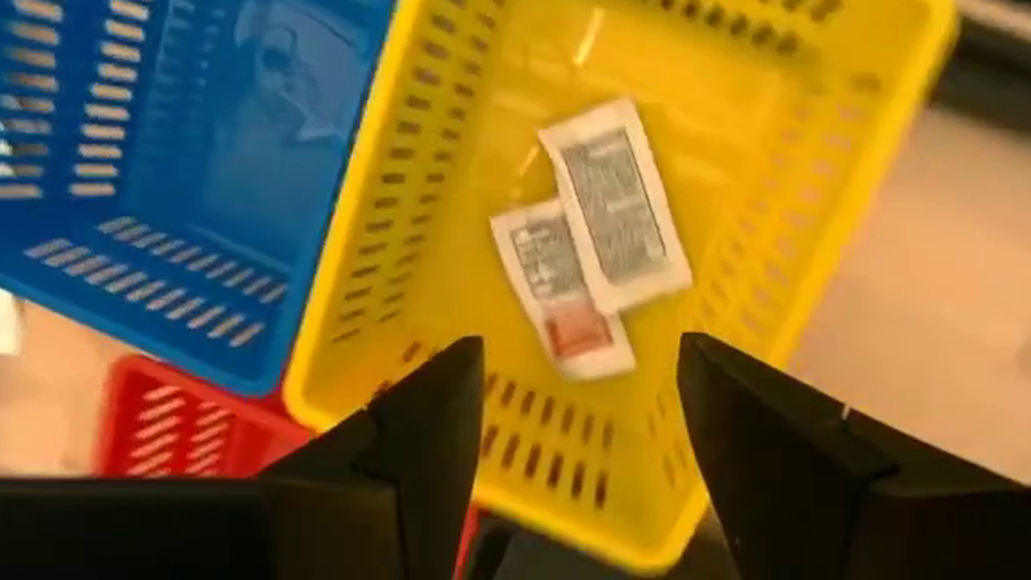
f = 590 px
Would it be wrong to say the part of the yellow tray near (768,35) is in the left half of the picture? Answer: yes
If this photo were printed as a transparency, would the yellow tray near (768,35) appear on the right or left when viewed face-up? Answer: right
